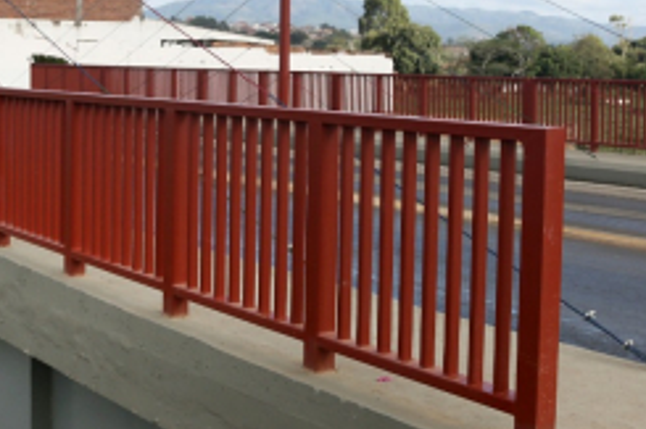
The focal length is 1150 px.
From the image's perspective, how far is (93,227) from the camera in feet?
21.1

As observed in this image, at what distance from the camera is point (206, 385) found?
17.5ft

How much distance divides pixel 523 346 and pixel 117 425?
3.21m

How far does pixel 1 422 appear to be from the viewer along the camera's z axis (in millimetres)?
7840

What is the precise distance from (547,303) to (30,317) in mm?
3948

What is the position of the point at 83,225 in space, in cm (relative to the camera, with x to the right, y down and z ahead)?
(-136, 6, 653)

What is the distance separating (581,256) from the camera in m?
10.2

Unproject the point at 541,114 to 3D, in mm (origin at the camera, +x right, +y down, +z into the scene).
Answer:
(3572, -1643, 18691)

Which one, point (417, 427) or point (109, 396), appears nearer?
point (417, 427)

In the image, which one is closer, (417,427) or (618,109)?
(417,427)

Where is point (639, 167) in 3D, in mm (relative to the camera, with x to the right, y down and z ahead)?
(4534, -692, 16514)

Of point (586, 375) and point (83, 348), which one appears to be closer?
point (586, 375)

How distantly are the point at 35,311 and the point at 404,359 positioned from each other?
317cm

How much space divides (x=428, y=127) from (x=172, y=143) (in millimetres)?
1784

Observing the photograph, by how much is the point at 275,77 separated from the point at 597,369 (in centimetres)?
2054

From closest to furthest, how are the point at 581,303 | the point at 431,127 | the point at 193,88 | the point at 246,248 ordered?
the point at 431,127 < the point at 246,248 < the point at 581,303 < the point at 193,88

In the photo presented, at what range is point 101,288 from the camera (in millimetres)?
6447

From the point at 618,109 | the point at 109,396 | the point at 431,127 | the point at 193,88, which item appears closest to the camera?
the point at 431,127

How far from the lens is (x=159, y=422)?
18.8ft

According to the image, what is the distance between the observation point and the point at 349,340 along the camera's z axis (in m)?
4.71

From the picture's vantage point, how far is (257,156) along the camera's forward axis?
16.8ft

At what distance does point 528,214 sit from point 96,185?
3144 millimetres

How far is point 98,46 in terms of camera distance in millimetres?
68476
